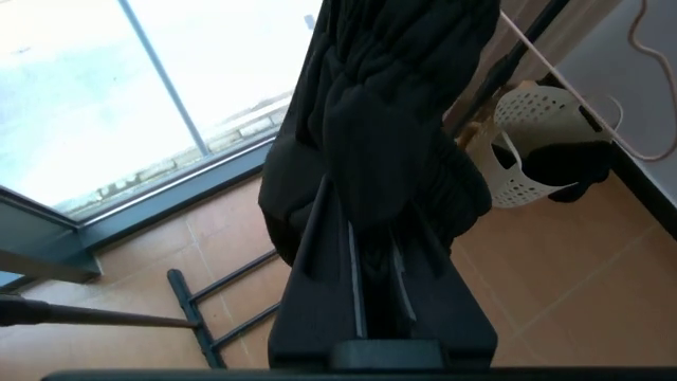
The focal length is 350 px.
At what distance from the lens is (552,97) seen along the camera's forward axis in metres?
1.21

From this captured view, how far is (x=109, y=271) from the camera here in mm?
1143

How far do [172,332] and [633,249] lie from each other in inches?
67.81

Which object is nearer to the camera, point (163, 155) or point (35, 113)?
point (35, 113)

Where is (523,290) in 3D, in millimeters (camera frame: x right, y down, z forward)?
(687, 366, 1253)

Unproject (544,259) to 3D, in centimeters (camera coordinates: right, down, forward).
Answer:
(79.8, 26.5, 130.8)

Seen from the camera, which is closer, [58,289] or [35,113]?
[35,113]

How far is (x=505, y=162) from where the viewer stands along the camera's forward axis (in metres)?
1.22

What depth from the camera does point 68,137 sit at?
92.4 centimetres

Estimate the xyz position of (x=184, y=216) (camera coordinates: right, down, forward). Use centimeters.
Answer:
(-54.4, 9.3, 123.8)

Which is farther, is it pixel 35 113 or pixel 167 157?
pixel 167 157

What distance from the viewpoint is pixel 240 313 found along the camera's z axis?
1126mm

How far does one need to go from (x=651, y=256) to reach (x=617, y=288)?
22.1 cm

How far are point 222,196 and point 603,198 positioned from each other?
155.4 cm

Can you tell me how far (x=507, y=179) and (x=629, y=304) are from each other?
0.70 metres

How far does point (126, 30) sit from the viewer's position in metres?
0.77

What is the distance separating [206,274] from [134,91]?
0.61m

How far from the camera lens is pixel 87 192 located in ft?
3.69

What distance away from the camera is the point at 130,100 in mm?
937

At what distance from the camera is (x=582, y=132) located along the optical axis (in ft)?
3.97

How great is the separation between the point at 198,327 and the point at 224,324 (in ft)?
0.26
